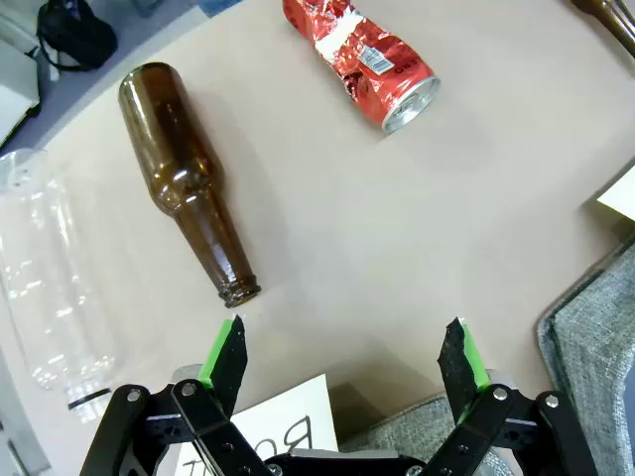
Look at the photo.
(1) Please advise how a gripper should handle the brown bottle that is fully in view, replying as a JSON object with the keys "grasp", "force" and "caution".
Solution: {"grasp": "close the fingers across the neck or the body, perpendicular to its length", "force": "gentle but firm", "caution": "it appears to be smooth glass, so avoid slipping, dropping or knocking it"}
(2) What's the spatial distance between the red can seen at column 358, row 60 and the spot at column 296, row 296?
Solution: About 0.163 m
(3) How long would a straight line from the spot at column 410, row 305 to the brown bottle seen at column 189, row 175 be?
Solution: About 0.169 m
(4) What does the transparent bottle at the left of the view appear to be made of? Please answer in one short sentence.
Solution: It appears to be made of clear plastic.
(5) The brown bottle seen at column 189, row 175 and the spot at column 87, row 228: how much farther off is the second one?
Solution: About 0.058 m
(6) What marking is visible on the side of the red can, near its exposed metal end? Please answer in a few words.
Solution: A barcode on a pale patch
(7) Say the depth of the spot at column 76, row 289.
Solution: About 0.270 m
